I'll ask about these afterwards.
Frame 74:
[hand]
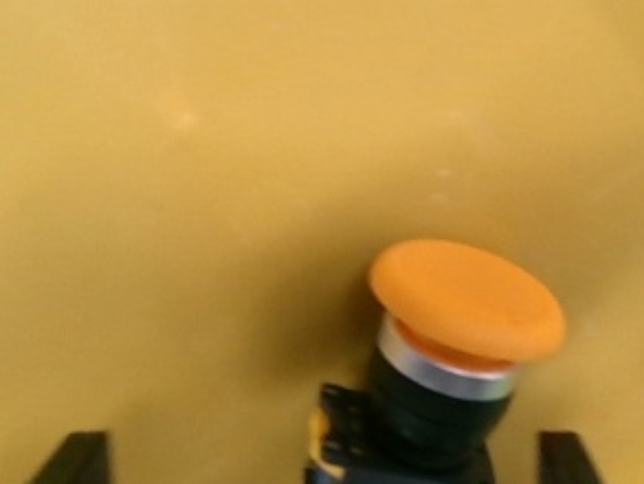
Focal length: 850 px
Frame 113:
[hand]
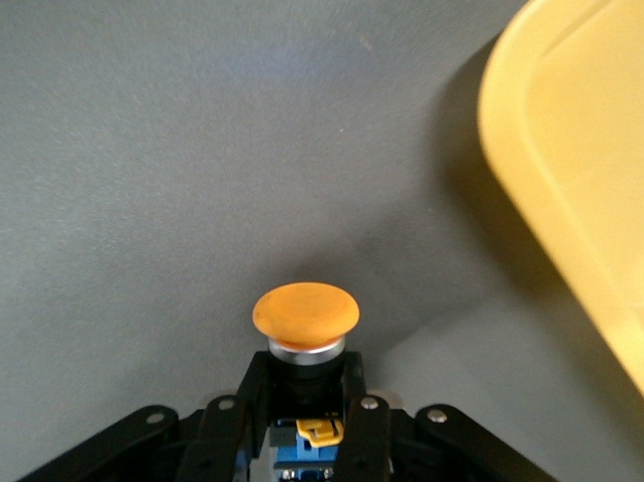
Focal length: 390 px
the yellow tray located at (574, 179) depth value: 163 millimeters.
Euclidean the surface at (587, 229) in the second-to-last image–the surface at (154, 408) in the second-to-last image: 104 millimeters.
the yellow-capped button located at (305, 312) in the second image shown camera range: 139 millimeters.
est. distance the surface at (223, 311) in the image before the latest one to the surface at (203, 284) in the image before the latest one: 7 millimeters.
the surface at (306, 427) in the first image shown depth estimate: 199 millimeters.
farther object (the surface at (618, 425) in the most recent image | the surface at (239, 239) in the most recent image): The surface at (618, 425) in the most recent image.
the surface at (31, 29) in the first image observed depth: 165 millimeters.
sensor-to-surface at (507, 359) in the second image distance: 193 millimeters.
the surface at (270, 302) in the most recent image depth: 145 millimeters.
